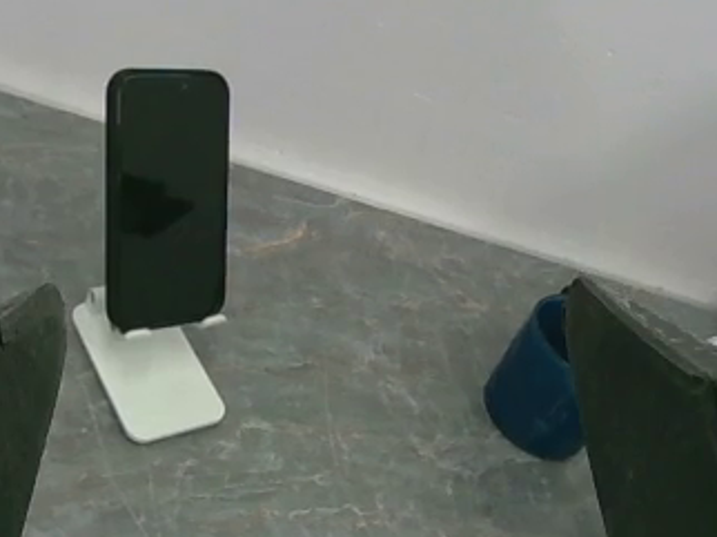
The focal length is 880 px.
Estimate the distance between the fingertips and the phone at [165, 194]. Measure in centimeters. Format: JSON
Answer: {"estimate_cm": 36.6}
